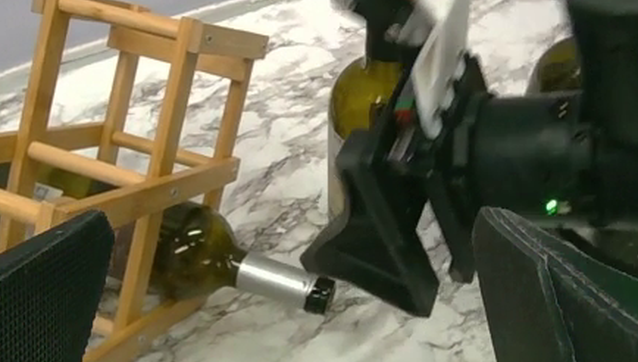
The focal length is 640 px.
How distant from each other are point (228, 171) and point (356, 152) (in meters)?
0.281

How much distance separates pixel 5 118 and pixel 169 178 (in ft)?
1.185

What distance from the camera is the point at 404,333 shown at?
530mm

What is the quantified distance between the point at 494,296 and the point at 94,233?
0.287ft

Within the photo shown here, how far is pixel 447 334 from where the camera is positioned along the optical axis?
529 millimetres

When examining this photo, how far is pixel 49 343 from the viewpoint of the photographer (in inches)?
4.61

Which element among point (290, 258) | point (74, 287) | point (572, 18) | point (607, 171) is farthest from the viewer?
point (290, 258)

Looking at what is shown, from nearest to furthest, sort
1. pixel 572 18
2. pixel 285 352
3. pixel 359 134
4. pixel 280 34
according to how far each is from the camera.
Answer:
pixel 572 18, pixel 359 134, pixel 285 352, pixel 280 34

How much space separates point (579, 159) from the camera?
0.240 meters

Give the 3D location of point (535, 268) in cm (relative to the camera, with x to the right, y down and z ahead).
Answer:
(3.7, 1.5, 11.1)

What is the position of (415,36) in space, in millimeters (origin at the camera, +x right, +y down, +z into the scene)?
(36, -54, 233)

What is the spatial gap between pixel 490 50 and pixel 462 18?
51.4 centimetres

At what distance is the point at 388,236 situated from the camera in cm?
26.9

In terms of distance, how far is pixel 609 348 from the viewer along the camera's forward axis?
0.084 metres

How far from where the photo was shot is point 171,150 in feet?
1.385

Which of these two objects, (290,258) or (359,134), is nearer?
(359,134)

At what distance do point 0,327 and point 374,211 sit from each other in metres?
0.178

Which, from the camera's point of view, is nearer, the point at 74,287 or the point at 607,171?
the point at 74,287

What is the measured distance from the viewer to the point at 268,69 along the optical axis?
71.6 cm

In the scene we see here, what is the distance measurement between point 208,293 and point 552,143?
0.992 ft

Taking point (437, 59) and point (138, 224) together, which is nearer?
point (437, 59)

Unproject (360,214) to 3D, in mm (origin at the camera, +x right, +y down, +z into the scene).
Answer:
(18, 14, 277)

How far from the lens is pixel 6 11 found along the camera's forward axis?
26.60 inches
